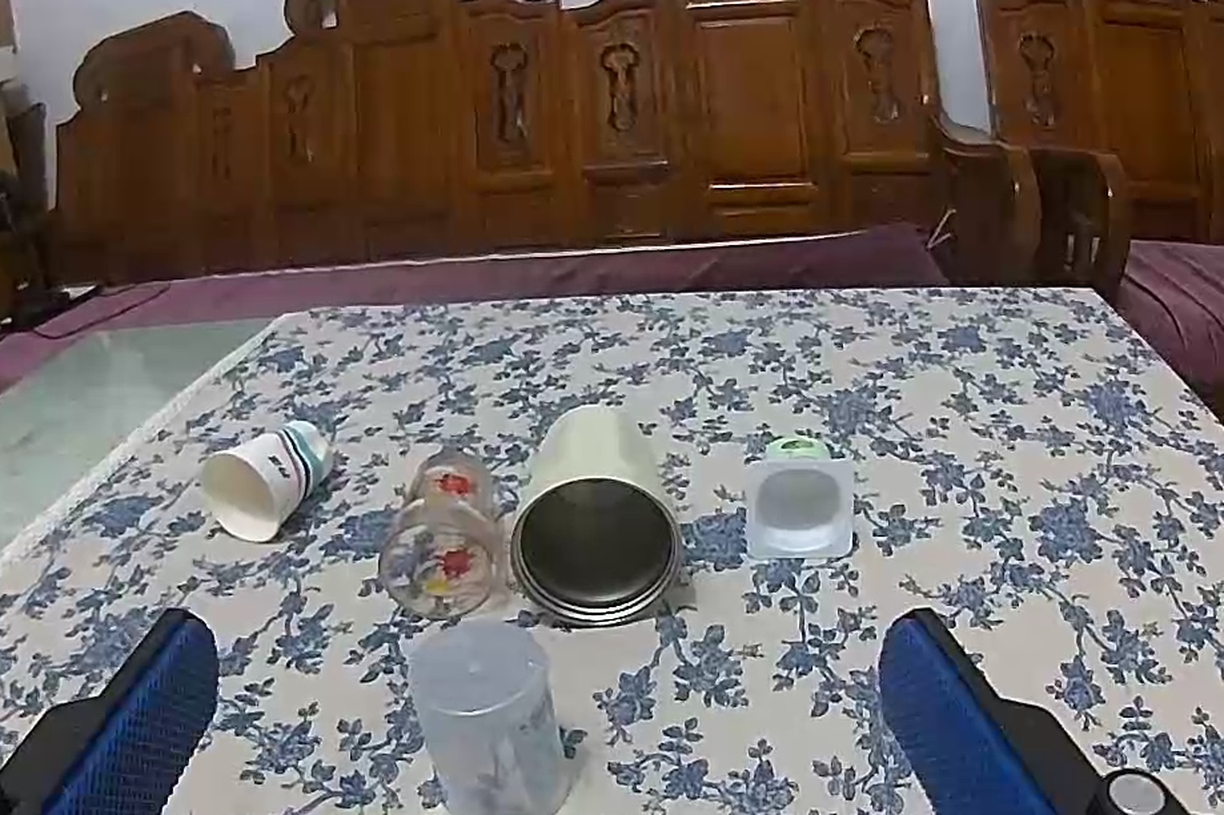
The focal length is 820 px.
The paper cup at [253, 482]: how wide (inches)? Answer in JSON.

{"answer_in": 2.3}

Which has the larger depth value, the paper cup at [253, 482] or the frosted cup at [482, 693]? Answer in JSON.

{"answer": "paper cup"}

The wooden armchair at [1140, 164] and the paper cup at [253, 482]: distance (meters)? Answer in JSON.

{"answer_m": 1.569}

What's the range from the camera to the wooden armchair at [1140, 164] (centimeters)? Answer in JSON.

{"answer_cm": 121.7}

